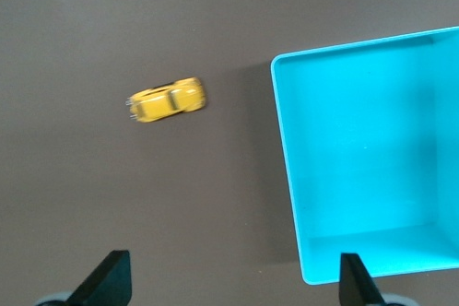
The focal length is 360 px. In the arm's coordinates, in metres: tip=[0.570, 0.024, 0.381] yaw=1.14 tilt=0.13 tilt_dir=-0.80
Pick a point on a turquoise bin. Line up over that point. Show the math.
Turquoise bin: at (380, 113)
Where the gripper would land: (264, 110)
Error right in the image: about 0.173 m
Error up in the image: about -0.004 m
Image right, in the arm's axes = (cos(yaw), sin(yaw)) = (cos(1.14), sin(1.14)) = (0.418, 0.909)
Image up, in the arm's axes = (-sin(yaw), cos(yaw)) = (-0.909, 0.418)
Move = error right * image right + error up * image up = 0.173 * (0.418, 0.909) + (-0.004) * (-0.909, 0.418) = (0.076, 0.156) m
Target = tip + move = (0.570, 0.024) + (0.076, 0.156) = (0.646, 0.180) m
Distance to move = sqrt(0.076^2 + 0.156^2) = 0.174 m
Lined up before moving (within 0.02 m)? 0.174 >= 0.02, so no
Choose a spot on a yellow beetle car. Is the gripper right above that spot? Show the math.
Yellow beetle car: at (152, 104)
Where the gripper would land: (264, 110)
Error right in the image: about -0.163 m
Error up in the image: about 0.013 m
Image right, in the arm's axes = (cos(yaw), sin(yaw)) = (cos(1.14), sin(1.14)) = (0.418, 0.909)
Image up, in the arm's axes = (-sin(yaw), cos(yaw)) = (-0.909, 0.418)
Move = error right * image right + error up * image up = -0.163 * (0.418, 0.909) + 0.013 * (-0.909, 0.418) = (-0.080, -0.143) m
Target = tip + move = (0.570, 0.024) + (-0.080, -0.143) = (0.490, -0.119) m
Distance to move = sqrt((-0.080)^2 + (-0.143)^2) = 0.164 m
Lined up (within 0.02 m)? 0.164 >= 0.02, so no
